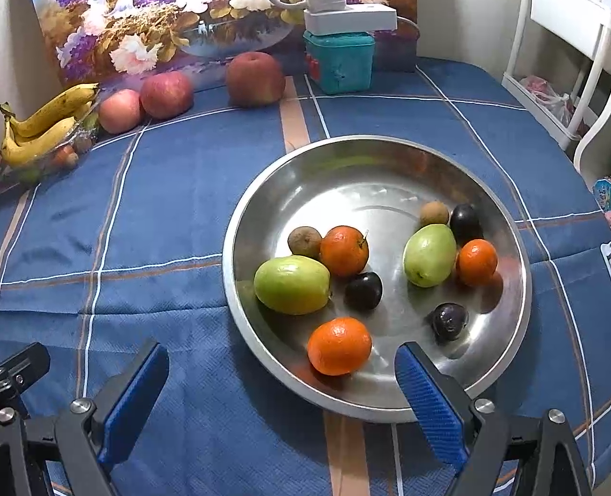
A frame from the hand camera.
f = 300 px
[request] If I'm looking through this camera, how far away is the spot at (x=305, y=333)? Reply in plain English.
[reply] Looking through the camera, the spot at (x=305, y=333) is about 19.5 centimeters away.
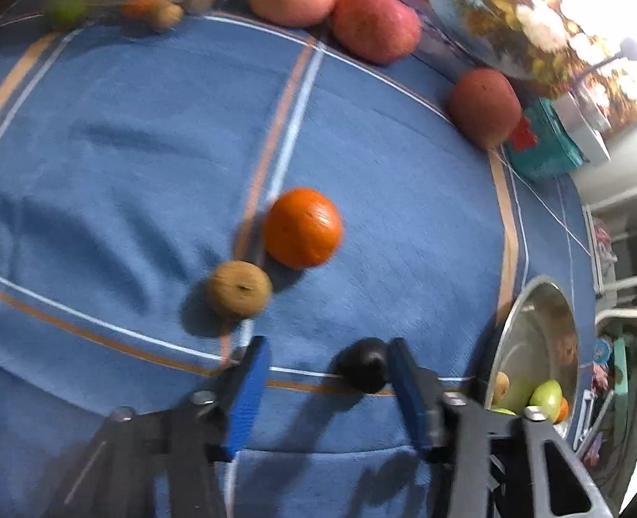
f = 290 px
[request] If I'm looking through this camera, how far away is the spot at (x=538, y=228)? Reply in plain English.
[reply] Looking through the camera, the spot at (x=538, y=228) is about 26.6 centimeters away.
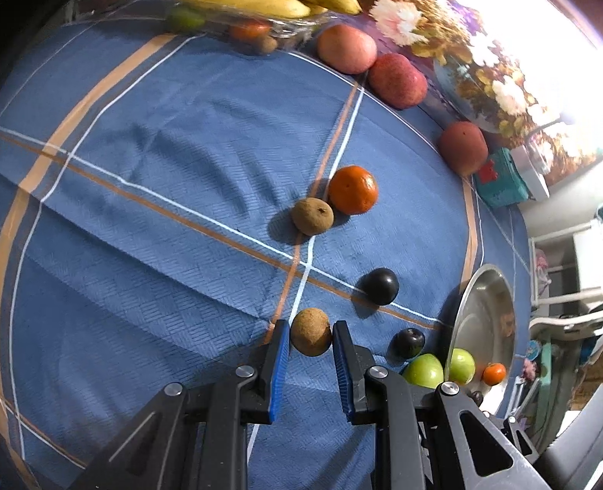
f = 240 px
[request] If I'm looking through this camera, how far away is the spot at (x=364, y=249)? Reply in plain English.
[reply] Looking through the camera, the spot at (x=364, y=249) is about 17.9 centimeters away.
